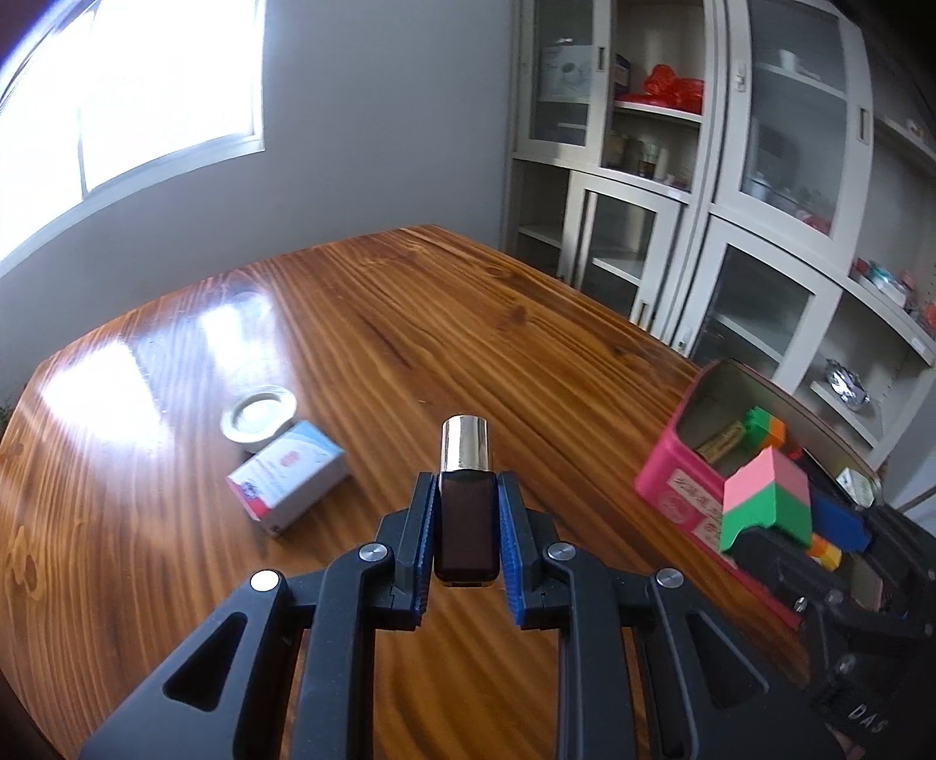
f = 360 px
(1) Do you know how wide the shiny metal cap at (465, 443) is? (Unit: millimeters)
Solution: I'd say 17 millimeters.
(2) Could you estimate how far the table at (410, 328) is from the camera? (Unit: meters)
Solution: It's 0.39 meters away.
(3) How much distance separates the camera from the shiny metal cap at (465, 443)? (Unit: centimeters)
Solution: I'd say 12 centimeters.
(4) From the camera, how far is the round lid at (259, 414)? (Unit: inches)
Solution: About 10 inches from the camera.
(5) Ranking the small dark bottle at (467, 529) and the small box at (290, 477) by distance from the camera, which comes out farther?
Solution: The more distant is the small box.
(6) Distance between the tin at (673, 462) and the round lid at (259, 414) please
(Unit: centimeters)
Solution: Roughly 30 centimeters.
